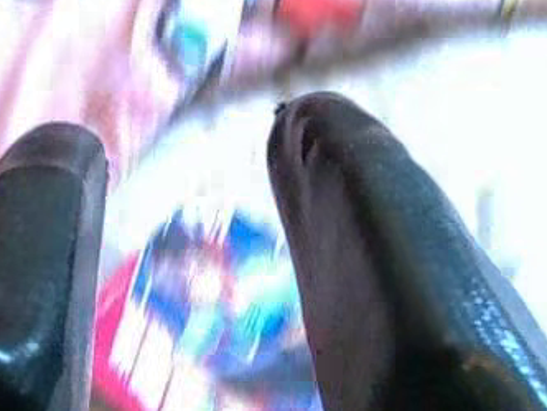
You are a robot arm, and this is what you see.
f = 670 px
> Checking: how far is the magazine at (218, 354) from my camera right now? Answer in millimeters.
356 millimeters
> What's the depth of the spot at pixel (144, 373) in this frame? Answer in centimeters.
35.0 centimeters
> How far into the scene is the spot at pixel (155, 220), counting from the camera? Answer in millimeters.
392 millimeters
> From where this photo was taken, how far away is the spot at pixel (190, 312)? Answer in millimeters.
365 millimeters
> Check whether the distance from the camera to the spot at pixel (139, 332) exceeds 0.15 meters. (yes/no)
yes
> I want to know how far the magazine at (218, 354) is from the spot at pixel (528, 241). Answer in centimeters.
20.2 centimeters
